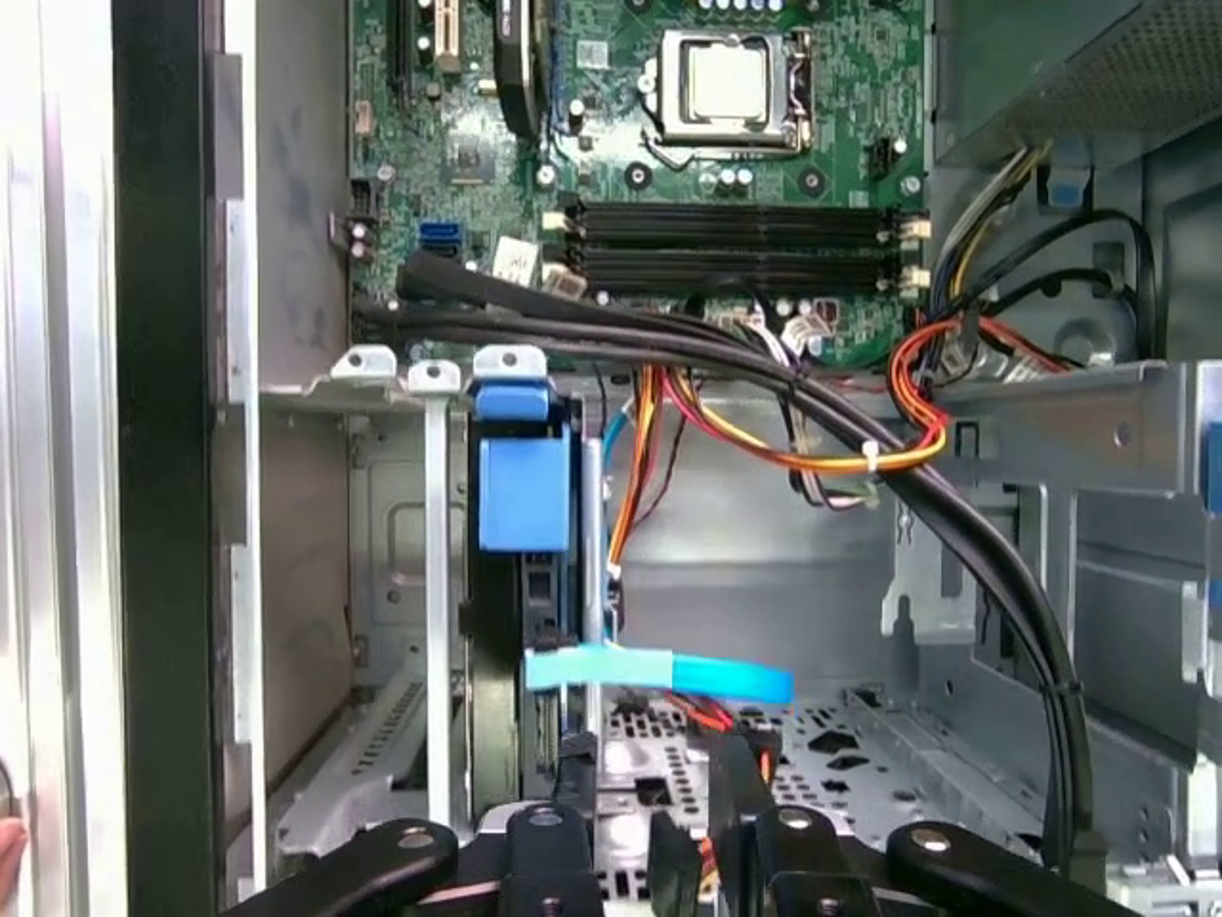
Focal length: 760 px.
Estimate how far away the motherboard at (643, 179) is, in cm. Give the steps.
Physical size: about 24.3 cm
Opposite edges: (351, 175), (920, 184)
Size in the image = sqrt((920 - 351)^2 + (184 - 175)^2) = 569 px
Depth = focal length * physical size / size in the image = 760 * 24.3 / 569 = 32.5 cm
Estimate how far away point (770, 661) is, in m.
0.344
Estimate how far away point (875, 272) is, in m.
0.320
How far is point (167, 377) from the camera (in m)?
0.159
